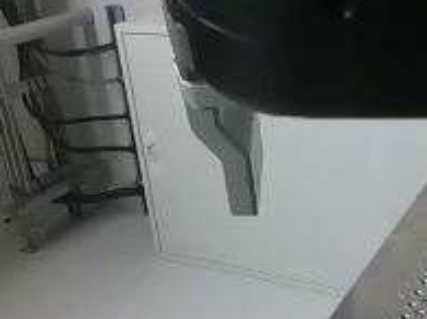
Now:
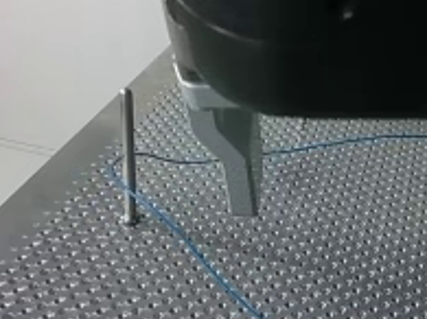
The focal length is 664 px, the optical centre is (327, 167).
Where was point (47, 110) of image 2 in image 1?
[288, 238]
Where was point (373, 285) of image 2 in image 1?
out of view
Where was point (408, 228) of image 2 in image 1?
out of view
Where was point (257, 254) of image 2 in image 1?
out of view
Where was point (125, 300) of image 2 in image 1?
out of view
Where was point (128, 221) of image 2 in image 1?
out of view
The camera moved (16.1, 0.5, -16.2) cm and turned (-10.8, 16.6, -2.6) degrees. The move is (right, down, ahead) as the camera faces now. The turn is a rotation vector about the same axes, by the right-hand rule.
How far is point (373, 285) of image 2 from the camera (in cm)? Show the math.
Same point in image 1: out of view, so can't triangulate
Depth ≈ 67.7 cm
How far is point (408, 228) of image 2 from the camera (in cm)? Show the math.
Same point in image 1: out of view, so can't triangulate
Depth ≈ 76.4 cm
